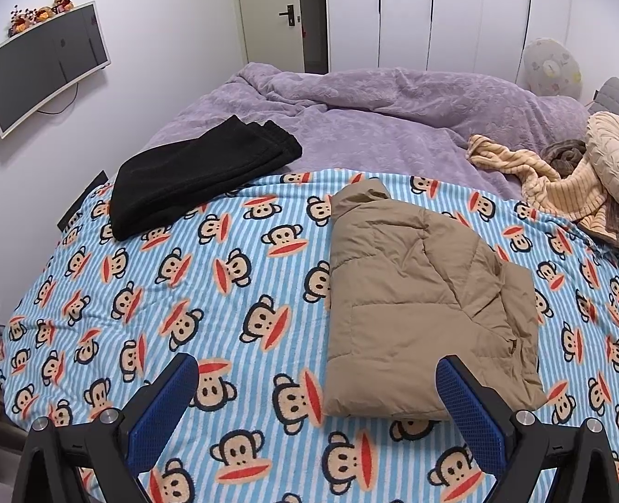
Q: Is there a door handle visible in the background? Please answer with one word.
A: Yes
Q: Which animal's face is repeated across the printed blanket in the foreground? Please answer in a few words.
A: A monkey's face.
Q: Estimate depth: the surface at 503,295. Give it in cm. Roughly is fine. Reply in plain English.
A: The surface at 503,295 lies at roughly 33 cm from the camera.
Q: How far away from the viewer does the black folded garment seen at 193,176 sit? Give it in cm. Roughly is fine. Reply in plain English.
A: Measured from the camera, the black folded garment seen at 193,176 is 58 cm away.
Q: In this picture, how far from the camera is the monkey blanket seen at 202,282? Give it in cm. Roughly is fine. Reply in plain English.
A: The depth of the monkey blanket seen at 202,282 is 46 cm.
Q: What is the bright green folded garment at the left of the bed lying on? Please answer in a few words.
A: The garment is black; it lies on the bedding.
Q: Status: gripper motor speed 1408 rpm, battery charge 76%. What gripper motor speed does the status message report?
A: The reported gripper motor speed is 1408 rpm.
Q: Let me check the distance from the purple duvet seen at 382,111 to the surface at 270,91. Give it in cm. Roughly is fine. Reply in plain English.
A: The direct distance between the purple duvet seen at 382,111 and the surface at 270,91 works out to 41 cm.
